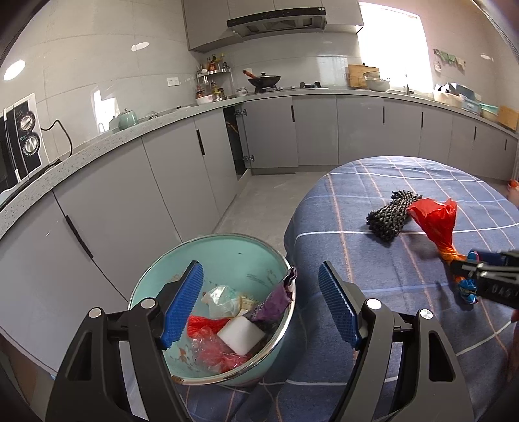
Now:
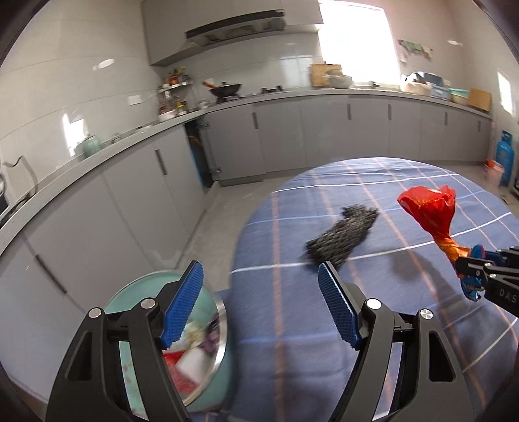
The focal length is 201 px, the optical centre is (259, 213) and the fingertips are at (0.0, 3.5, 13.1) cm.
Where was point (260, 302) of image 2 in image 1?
[331, 260]
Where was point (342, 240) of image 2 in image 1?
[398, 214]
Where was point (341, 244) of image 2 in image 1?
[398, 217]
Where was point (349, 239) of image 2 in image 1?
[403, 215]
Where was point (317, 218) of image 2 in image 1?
[370, 199]
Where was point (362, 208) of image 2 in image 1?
[410, 193]
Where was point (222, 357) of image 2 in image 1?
[291, 314]
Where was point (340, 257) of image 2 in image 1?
[396, 228]
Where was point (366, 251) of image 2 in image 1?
[413, 229]
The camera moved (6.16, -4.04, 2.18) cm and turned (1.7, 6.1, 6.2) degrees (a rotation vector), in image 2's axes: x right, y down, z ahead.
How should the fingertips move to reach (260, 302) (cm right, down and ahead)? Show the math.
Match in image 1: (331, 260)
Lens distortion: too large to triangulate
Estimated depth ≈ 19.1 cm
Right of the camera ≈ 0.1 cm
Down from the camera ≈ 9.1 cm
From the fingertips = (right, down, depth) − fingertips = (0.1, 9.1, 19.1) − (0.0, 3.5, 13.1) = (0.1, 5.6, 6.0) cm
Between the fingers? no
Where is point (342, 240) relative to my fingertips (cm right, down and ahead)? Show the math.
Match in image 1: (398, 214)
Lens distortion: too large to triangulate
Estimated depth ≈ 20.9 cm
Right of the camera ≈ 9.2 cm
Down from the camera ≈ 2.9 cm
From the fingertips = (right, down, depth) − fingertips = (9.2, 2.9, 20.9) − (0.0, 3.5, 13.1) = (9.2, -0.6, 7.8) cm
Between the fingers? no
